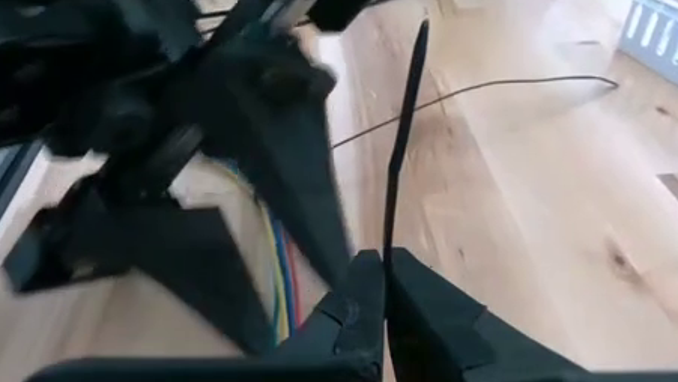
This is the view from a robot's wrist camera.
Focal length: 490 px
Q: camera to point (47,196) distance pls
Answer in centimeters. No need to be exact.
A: 27 cm.
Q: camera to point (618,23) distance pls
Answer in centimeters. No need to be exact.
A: 41 cm.
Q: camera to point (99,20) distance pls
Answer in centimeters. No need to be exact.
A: 15 cm.
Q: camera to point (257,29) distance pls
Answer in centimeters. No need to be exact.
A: 16 cm.
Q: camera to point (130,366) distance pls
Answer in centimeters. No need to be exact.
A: 4 cm.
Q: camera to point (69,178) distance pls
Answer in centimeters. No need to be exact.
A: 28 cm.
